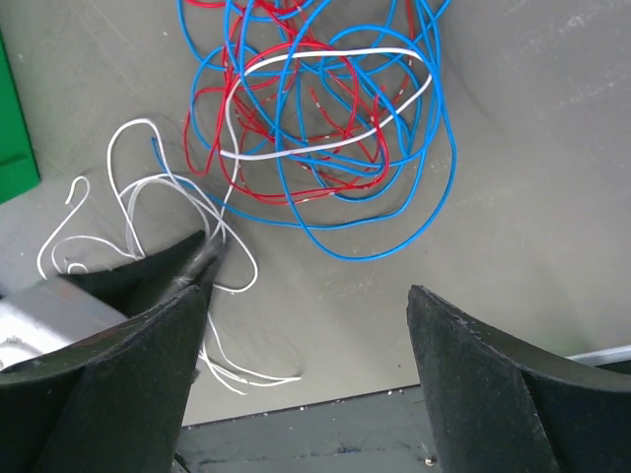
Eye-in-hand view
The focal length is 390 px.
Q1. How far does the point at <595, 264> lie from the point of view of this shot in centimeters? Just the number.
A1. 20.6

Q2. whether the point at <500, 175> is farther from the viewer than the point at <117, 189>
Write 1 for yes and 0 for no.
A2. 0

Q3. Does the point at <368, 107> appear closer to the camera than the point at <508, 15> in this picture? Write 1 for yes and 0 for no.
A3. 0

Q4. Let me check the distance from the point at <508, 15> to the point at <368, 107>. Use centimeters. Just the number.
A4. 7.4

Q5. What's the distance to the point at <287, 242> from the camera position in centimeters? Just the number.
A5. 27.9

